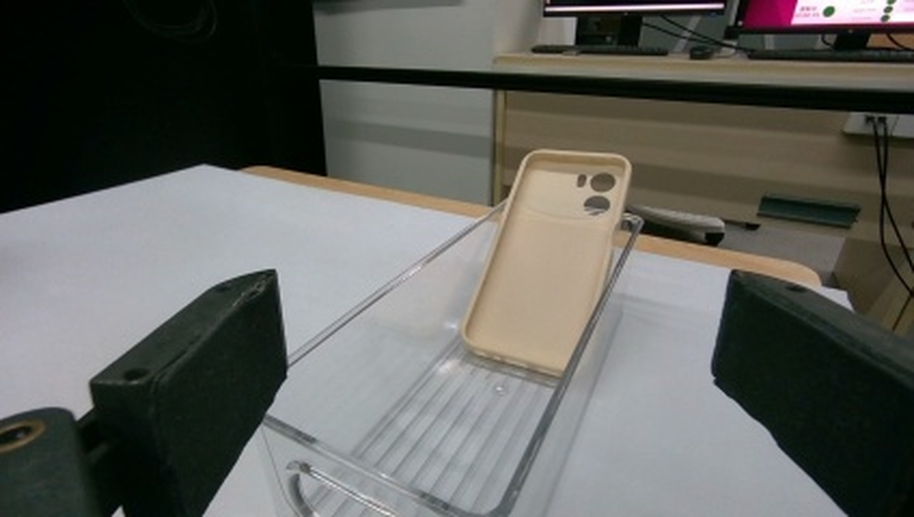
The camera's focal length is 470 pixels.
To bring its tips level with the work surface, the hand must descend 129 mm.
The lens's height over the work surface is 183 mm.
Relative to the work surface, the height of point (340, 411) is 26 mm.
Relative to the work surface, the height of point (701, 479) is 0 mm.
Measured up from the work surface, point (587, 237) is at 59 mm.
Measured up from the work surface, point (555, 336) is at 17 mm.
